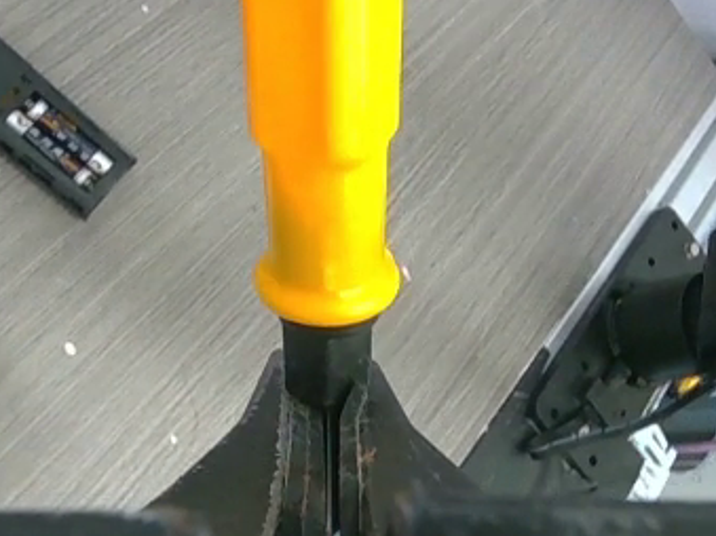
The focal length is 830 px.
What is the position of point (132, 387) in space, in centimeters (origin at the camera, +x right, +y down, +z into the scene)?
(-10.2, 5.4, 37.2)

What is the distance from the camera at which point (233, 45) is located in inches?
17.05

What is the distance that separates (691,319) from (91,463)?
328mm

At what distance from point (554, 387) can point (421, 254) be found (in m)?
0.115

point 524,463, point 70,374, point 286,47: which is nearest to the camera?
point 286,47

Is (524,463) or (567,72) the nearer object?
(524,463)

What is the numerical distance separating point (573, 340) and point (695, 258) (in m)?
0.139

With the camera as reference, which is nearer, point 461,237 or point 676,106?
point 461,237

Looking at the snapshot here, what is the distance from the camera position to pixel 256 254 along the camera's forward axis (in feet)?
1.368

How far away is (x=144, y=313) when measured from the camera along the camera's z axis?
381 millimetres

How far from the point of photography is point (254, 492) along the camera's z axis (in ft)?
0.271

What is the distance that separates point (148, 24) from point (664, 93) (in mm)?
392

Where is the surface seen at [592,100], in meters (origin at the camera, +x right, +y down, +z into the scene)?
(0.162, -0.116, 0.574)

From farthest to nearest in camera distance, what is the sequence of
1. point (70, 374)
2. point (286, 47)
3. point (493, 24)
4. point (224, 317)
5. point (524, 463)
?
point (493, 24) → point (524, 463) → point (224, 317) → point (70, 374) → point (286, 47)

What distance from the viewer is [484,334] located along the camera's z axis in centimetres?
48.4

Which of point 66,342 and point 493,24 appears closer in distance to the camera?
point 66,342

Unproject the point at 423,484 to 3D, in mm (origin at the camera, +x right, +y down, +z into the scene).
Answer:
(7, 22, 86)

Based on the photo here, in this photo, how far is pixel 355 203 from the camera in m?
0.097

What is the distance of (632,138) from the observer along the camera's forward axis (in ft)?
1.934

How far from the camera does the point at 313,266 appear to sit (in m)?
0.101

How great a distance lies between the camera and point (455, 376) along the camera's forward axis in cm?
46.7

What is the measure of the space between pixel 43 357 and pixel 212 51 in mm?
177

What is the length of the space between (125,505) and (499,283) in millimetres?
250
